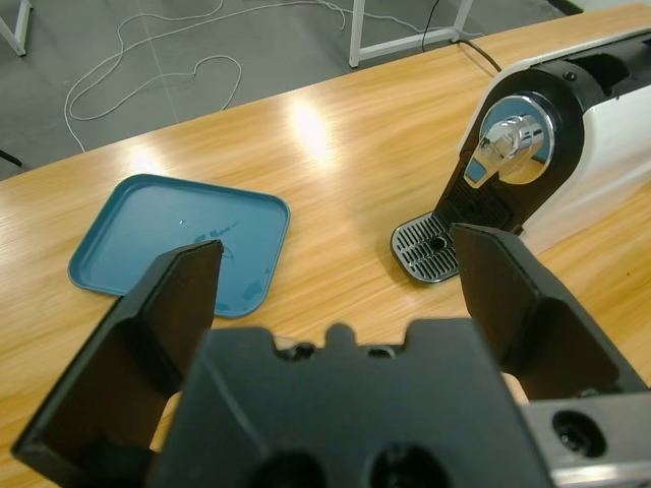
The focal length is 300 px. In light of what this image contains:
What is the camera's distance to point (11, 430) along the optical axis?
0.926 feet

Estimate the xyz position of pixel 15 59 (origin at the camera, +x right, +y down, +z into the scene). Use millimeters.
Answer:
(-2029, -1309, 1804)

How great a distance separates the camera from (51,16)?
202.0 centimetres

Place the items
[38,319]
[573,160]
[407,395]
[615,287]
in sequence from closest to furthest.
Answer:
[407,395], [573,160], [38,319], [615,287]

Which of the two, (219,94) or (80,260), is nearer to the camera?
(80,260)

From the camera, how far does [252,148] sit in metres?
0.45

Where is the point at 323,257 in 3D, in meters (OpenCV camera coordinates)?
(-0.010, -0.007, 0.372)

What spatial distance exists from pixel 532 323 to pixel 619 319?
15.31 inches

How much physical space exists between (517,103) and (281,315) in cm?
28.5

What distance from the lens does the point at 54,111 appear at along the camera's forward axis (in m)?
1.57

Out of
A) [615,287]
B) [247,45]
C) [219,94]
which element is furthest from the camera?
[247,45]

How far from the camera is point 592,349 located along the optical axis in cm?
6.3

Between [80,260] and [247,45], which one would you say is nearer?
[80,260]

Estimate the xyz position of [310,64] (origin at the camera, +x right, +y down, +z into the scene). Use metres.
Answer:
(-0.124, -1.137, 1.721)

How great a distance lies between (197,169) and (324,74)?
1554mm

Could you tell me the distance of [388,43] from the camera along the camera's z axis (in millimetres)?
1711

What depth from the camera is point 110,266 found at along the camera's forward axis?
363 millimetres

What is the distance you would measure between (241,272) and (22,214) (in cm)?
31.8

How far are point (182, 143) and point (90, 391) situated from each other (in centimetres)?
47.6

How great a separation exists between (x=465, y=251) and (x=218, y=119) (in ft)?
1.59

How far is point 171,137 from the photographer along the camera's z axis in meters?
0.46

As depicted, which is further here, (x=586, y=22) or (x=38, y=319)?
(x=586, y=22)

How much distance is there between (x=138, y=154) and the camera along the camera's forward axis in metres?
0.44
